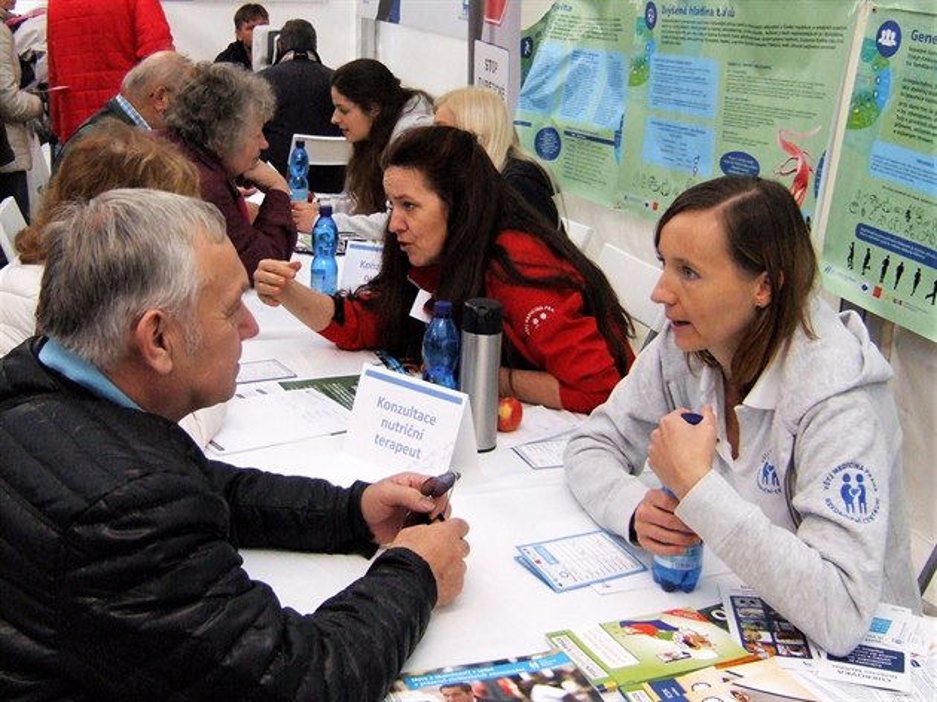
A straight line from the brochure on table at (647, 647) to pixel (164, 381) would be 59.3 centimeters long.
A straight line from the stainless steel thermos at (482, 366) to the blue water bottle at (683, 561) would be 50.8 centimeters long.
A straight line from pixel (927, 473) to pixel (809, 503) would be 105.7 centimeters long.
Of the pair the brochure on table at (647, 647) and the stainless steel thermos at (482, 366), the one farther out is the stainless steel thermos.
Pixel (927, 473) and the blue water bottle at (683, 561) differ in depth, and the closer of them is the blue water bottle at (683, 561).
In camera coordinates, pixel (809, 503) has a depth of 167.6 centimeters.
